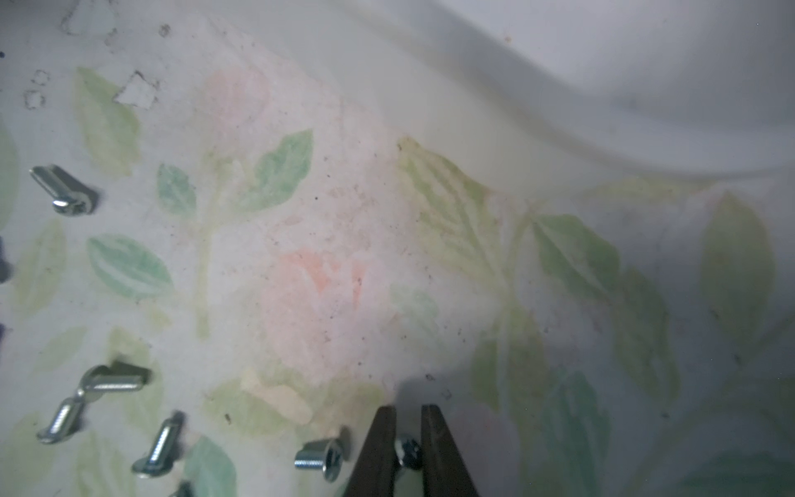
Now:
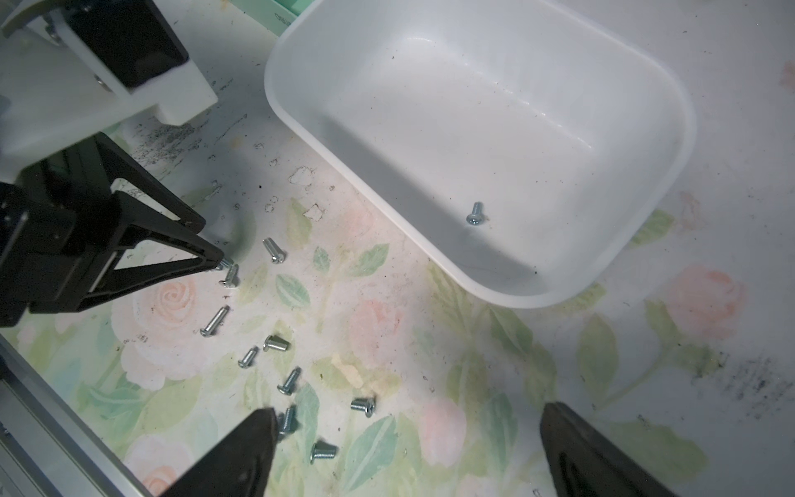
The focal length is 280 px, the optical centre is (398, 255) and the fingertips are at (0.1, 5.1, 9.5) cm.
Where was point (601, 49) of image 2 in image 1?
out of view
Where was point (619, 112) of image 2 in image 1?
out of view
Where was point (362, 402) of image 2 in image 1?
[316, 451]
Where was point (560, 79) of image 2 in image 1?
out of view
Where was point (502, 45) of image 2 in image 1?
out of view
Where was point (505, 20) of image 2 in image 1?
out of view
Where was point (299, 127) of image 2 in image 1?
out of view
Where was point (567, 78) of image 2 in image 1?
out of view
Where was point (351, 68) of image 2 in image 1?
out of view
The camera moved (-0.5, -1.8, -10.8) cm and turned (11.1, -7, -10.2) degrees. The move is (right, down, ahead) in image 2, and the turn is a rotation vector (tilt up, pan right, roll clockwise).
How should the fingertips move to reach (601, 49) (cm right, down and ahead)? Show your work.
Match in image 1: out of view, so can't triangulate
Depth ≈ 17.2 cm
Right of the camera ≈ 12.5 cm
Down from the camera ≈ -11.9 cm
From the fingertips = (right, down, depth) - fingertips = (12.5, -11.9, 17.2) - (0.1, 5.1, 9.5) = (12.4, -17.0, 7.7) cm
Would closing now pinch that exact spot? no
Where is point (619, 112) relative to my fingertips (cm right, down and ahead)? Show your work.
Match in image 1: out of view, so can't triangulate
Depth ≈ 18.8 cm
Right of the camera ≈ 14.8 cm
Down from the camera ≈ -9.0 cm
From the fingertips = (right, down, depth) - fingertips = (14.8, -9.0, 18.8) - (0.1, 5.1, 9.5) = (14.7, -14.1, 9.3) cm
Would closing now pinch that exact spot? no
